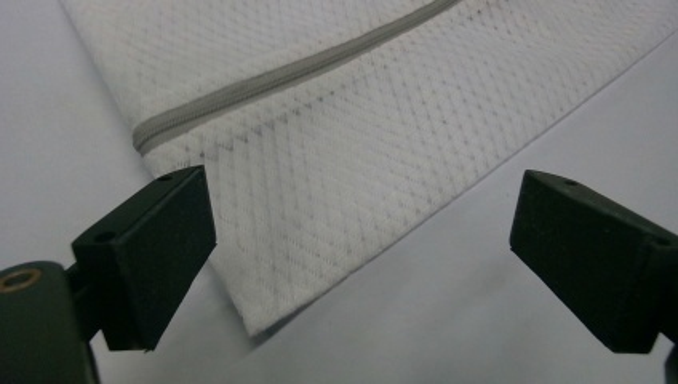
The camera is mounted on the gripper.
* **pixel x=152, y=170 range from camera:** 13.9 centimetres.
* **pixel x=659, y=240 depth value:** 6.3 centimetres.
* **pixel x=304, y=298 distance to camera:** 12.1 centimetres.
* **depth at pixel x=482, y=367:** 11.5 centimetres.
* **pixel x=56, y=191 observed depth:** 13.5 centimetres.
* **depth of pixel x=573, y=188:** 8.2 centimetres.
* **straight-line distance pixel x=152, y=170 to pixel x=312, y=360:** 9.5 centimetres.
